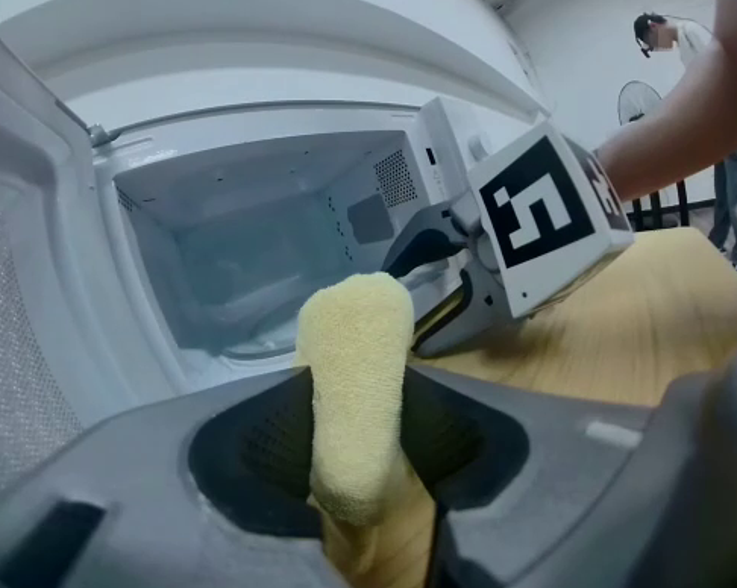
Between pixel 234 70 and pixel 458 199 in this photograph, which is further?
pixel 234 70

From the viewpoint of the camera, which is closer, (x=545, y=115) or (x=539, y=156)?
(x=539, y=156)

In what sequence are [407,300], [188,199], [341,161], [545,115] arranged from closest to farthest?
1. [407,300]
2. [188,199]
3. [341,161]
4. [545,115]

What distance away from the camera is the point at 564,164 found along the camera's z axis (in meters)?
0.08

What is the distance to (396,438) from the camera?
0.301 feet

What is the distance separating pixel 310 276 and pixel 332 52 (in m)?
0.68

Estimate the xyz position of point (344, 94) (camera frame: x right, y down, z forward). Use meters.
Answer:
(-0.063, -0.552, 0.490)

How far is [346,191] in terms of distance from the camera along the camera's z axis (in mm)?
359

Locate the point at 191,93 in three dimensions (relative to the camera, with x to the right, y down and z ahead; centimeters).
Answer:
(-37.3, -40.6, 28.7)

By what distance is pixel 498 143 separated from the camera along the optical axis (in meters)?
1.03

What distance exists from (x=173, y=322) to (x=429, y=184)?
1.082 feet

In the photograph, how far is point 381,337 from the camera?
0.287 feet

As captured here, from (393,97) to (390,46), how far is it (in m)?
0.25

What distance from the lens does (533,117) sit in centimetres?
165.1

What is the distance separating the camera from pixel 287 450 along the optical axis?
2.88 inches

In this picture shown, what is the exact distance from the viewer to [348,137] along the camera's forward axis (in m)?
0.19

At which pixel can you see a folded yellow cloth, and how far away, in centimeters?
[355, 325], 8.6 centimeters

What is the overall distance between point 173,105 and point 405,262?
0.55m
